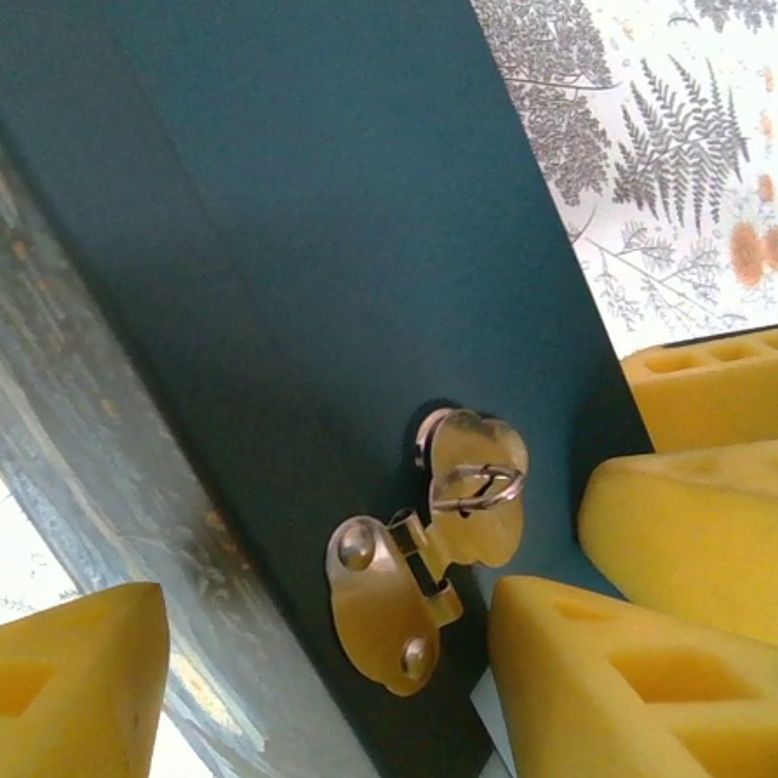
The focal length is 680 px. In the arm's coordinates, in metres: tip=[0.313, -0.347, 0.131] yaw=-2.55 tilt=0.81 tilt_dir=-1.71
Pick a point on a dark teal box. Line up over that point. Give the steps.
Dark teal box: at (331, 204)
Spot straight below the gripper: (332, 609)
Error right in the picture ≈ -0.010 m
Error up in the picture ≈ 0.051 m
Picture right, in the arm's axes = (cos(yaw), sin(yaw)) = (cos(-2.55), sin(-2.55)) = (-0.830, -0.558)
Picture up, in the arm's axes = (-sin(yaw), cos(yaw)) = (0.558, -0.830)
Move = error right * picture right + error up * picture up = -0.010 * (-0.830, -0.558) + 0.051 * (0.558, -0.830) = (0.037, -0.037) m
New position = tip + move = (0.313, -0.347) + (0.037, -0.037) = (0.350, -0.384) m
Distance to move = sqrt(0.037^2 + (-0.037)^2) = 0.052 m
Already lined up (within 0.02 m)? 0.052 >= 0.02, so no
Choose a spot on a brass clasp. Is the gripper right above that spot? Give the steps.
Brass clasp: at (427, 543)
Spot straight below the gripper: (332, 609)
Error right in the picture ≈ 0.005 m
Error up in the picture ≈ 0.010 m
Picture right, in the arm's axes = (cos(yaw), sin(yaw)) = (cos(-2.55), sin(-2.55)) = (-0.830, -0.558)
Picture up, in the arm's axes = (-sin(yaw), cos(yaw)) = (0.558, -0.830)
Move = error right * picture right + error up * picture up = 0.005 * (-0.830, -0.558) + 0.010 * (0.558, -0.830) = (0.001, -0.011) m
New position = tip + move = (0.313, -0.347) + (0.001, -0.011) = (0.314, -0.358) m
Distance to move = sqrt(0.001^2 + (-0.011)^2) = 0.011 m
Lined up (within 0.02 m)? 0.011 < 0.02, so yes
